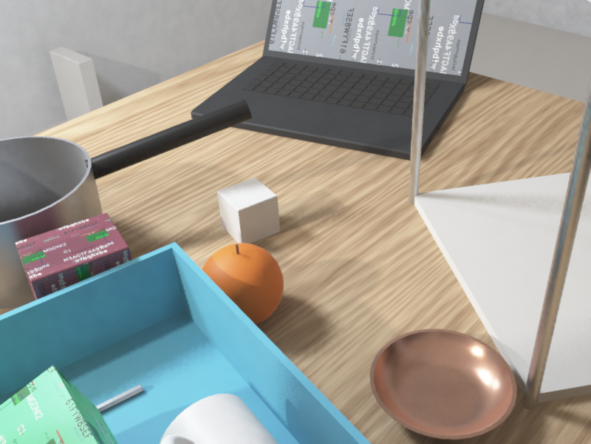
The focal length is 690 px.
Next, the distance between the laptop seen at x=354, y=72 and the bowl seen at x=443, y=384. In centimetres, please. No need to be exact. 60 centimeters
How far does the cube seen at x=249, y=211 sit from the surface at x=354, y=438 in centimetres? No need to be exact. 32 centimeters
Seen from the camera, which is farther off, the cube seen at x=249, y=211 or the bowl seen at x=443, y=384? the cube
Can you tell me whether the surface at x=175, y=414 or the laptop seen at x=354, y=72 is closer to the camera? the surface at x=175, y=414
Tell me whether the surface at x=255, y=180 is closer to the camera than the surface at x=497, y=279. Yes or no? no
Say whether the surface at x=354, y=438 is located less than 25 centimeters from the camera that shot this. Yes or no? no
Depth to the surface at x=72, y=300, please. In centimetres, please. No need to be exact. 55 centimeters
